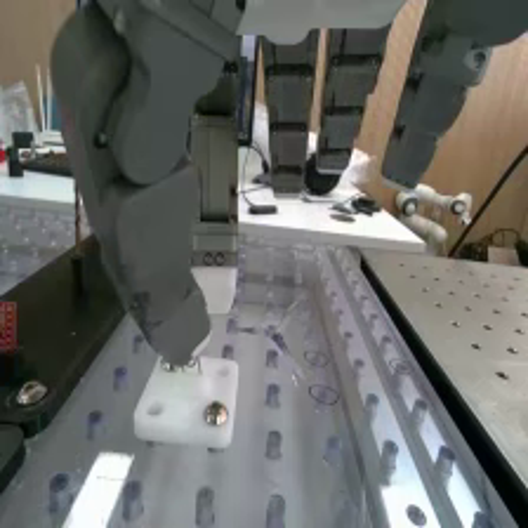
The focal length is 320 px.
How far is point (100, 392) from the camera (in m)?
0.142
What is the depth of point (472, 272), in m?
0.337
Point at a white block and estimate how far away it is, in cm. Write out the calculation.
Location: (189, 404)
Edge pixels: (141, 394), (235, 406)
Size in the image = √((235 - 141)² + (406 - 394)²) = 95 px
Physical size ≈ 3.9 cm
Distance = focal length · physical size / size in the image = 320 · 3.9 / 95 = 13.1 cm
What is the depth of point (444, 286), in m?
0.296
